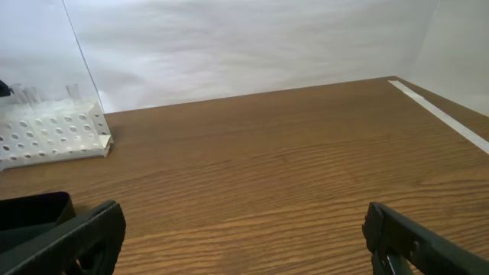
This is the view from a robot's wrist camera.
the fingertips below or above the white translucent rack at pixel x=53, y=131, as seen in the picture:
Below
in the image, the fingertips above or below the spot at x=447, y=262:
Above
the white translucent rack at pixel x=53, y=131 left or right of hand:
Left
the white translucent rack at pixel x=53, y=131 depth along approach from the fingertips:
26.2 cm
